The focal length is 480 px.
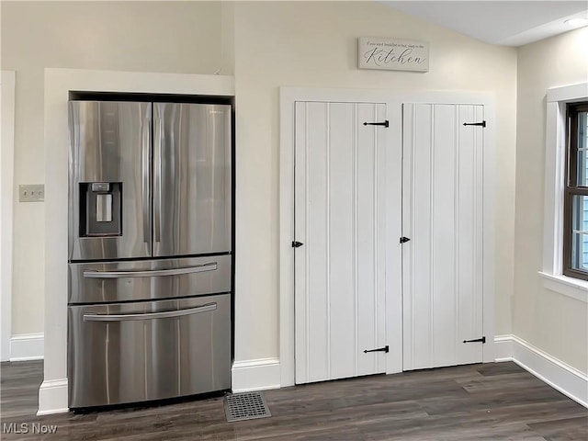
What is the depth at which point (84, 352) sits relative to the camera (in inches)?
113

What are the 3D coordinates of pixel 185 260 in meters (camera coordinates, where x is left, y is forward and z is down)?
(0.67, 2.97, 0.25)

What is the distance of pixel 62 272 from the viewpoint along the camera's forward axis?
288 centimetres

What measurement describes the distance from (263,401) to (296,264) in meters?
0.89

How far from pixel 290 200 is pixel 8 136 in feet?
7.17

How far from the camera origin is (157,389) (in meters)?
2.95

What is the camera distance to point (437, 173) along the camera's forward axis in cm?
345

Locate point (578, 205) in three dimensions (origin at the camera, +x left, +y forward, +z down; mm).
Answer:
(-1892, 3213, -101)

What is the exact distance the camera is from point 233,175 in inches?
125

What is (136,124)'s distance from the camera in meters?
2.83

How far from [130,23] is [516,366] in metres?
3.89

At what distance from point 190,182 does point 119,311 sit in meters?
0.88

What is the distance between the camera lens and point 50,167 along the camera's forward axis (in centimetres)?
283

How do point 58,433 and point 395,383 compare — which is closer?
point 58,433

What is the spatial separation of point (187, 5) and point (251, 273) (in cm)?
218

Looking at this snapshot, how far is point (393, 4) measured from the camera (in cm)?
327

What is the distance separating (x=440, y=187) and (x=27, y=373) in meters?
3.25

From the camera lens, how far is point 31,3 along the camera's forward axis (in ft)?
11.8

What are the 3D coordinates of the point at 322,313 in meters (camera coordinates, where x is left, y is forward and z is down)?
(-0.19, 3.29, 0.63)

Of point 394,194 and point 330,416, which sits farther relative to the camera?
point 394,194

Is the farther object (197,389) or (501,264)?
(501,264)
